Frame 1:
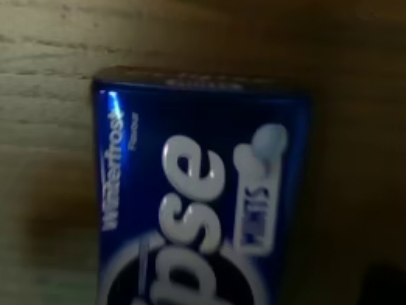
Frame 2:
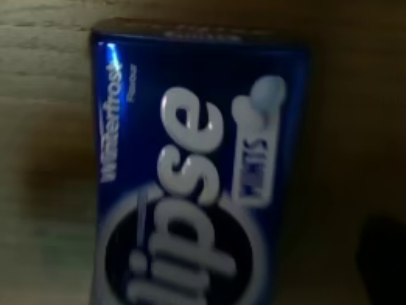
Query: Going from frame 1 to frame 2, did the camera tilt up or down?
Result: Down.
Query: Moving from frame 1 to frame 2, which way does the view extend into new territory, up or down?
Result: Down.
